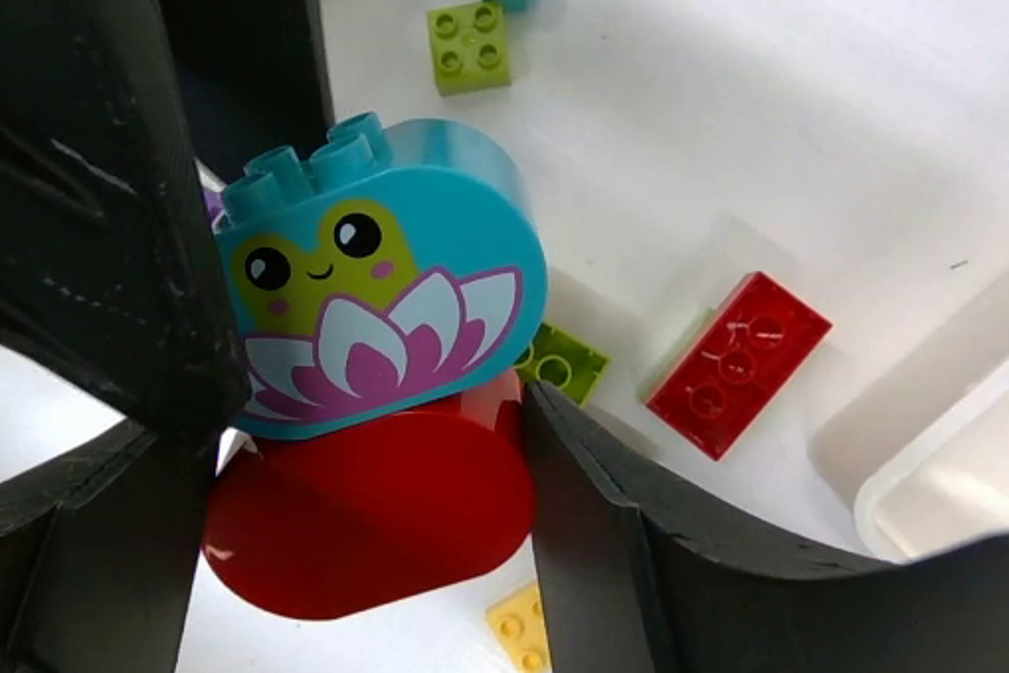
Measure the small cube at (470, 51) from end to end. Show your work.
Physical size ≈ 3.4 cm
Endpoints: (463, 7), (476, 89)
Size in the image = sqrt((476 - 463)^2 + (89 - 7)^2) = 83 px
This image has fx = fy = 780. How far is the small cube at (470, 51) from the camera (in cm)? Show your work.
Depth = focal length * physical size / size in the image = 780 * 3.4 / 83 = 32.0 cm
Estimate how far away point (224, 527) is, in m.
0.138
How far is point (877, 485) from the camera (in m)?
0.222
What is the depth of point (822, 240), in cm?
31.1
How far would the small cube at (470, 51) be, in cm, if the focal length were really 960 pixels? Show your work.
Depth = focal length * physical size / size in the image = 960 * 3.4 / 83 = 39.3 cm
